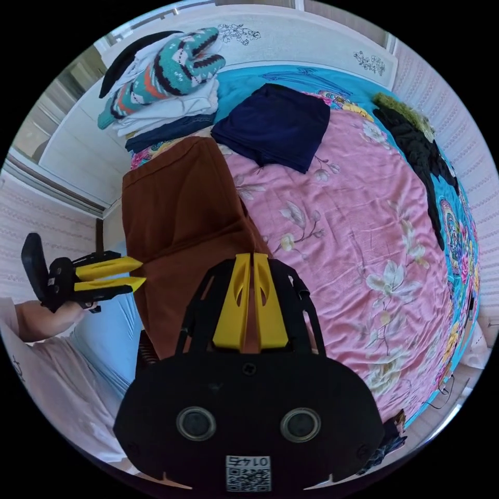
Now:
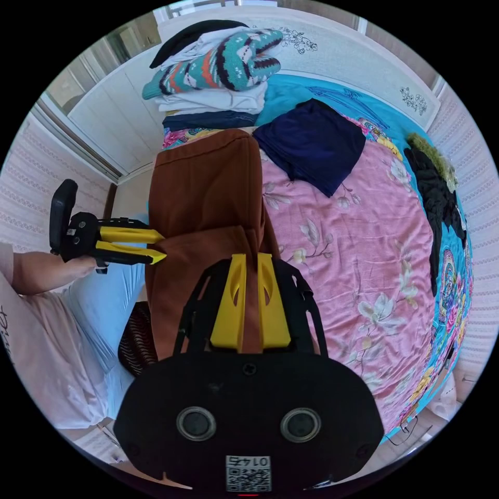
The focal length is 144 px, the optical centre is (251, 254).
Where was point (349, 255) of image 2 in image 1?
[342, 229]
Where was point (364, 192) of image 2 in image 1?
[342, 159]
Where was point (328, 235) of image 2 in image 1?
[314, 212]
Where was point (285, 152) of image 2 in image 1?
[247, 140]
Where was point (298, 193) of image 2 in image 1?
[271, 177]
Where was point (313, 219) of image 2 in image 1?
[293, 199]
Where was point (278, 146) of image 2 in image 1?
[239, 136]
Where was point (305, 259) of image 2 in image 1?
[294, 244]
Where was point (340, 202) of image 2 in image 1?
[318, 176]
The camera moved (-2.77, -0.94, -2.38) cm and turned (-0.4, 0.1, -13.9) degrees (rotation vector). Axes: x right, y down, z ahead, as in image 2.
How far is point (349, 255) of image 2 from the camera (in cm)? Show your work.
Same point in image 1: (342, 229)
Lens distortion: too large to triangulate
Depth by eye ~ 26.4 cm
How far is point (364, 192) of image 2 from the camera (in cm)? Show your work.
Same point in image 1: (342, 159)
Lens distortion: too large to triangulate
Depth by eye ~ 27.6 cm
